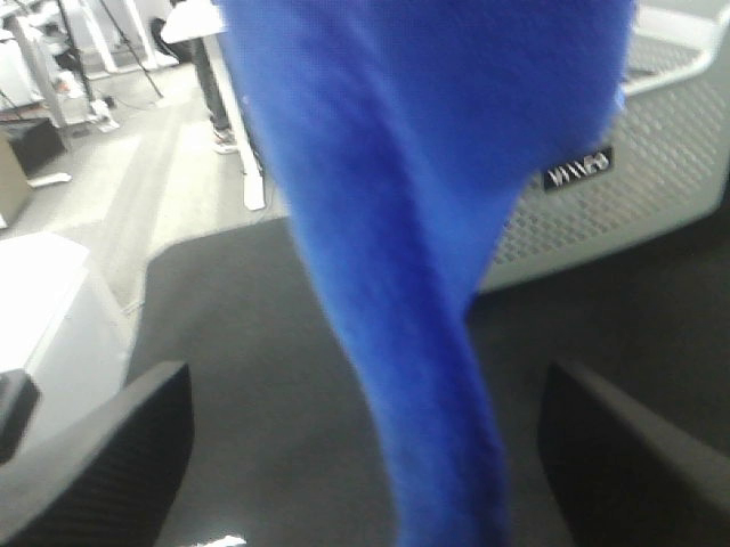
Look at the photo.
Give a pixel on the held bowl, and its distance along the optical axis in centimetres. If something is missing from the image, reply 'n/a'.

n/a

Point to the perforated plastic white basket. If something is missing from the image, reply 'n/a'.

639,171

